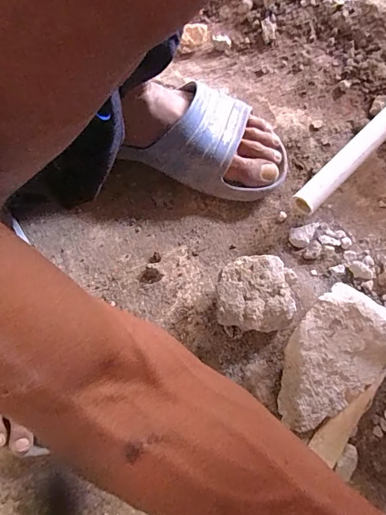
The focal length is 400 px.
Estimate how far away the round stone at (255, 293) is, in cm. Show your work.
Opposite edges: (215, 302), (295, 302)
True size ≈ 7.7 cm
Size in the image = 295 - 215 = 80 px
Distance from the camera = focal length * true size / size in the image = 400 * 7.7 / 80 = 38.5 cm
